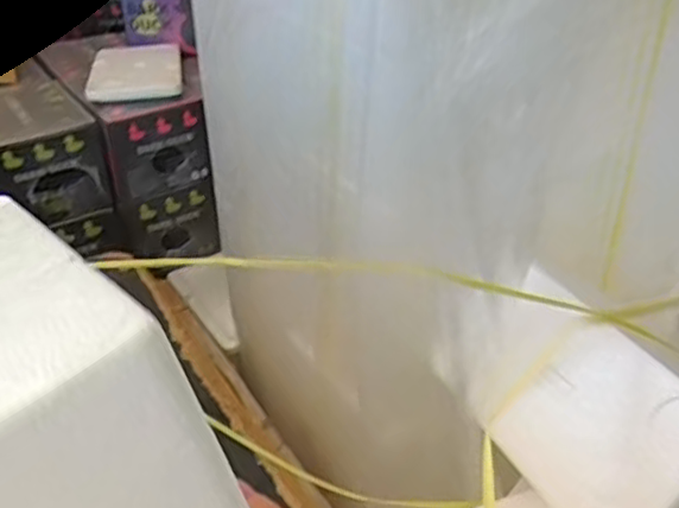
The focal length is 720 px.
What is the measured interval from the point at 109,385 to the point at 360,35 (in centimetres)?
42.9

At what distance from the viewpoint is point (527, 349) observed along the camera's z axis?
523 millimetres

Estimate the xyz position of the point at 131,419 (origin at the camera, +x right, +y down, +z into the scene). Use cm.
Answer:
(-5.8, 4.6, 20.1)

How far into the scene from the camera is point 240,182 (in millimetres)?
903

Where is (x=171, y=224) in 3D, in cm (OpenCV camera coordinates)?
(-30.6, -5.3, 131.8)

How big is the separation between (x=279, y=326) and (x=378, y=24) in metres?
0.50

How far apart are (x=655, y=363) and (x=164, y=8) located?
4.014 ft

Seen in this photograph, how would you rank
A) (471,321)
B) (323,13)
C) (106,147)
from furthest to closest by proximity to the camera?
(106,147) > (323,13) > (471,321)

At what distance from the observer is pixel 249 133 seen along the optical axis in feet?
2.70

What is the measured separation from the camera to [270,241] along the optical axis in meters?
0.90

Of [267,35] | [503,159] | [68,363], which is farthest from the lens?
[267,35]

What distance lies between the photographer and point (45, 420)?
0.619 ft

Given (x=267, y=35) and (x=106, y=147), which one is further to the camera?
(x=106, y=147)

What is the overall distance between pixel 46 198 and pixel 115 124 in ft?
0.54

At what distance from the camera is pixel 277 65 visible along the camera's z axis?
718 millimetres

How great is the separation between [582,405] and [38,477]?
1.279 ft

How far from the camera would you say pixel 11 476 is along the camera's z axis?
18.6 cm

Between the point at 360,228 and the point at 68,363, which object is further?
the point at 360,228

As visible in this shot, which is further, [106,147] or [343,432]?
[106,147]

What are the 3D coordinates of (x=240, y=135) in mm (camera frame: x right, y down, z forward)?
(-116, -138, 847)

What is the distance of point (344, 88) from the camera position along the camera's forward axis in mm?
610

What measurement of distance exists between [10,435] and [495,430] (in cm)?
40.6

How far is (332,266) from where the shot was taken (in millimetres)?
401
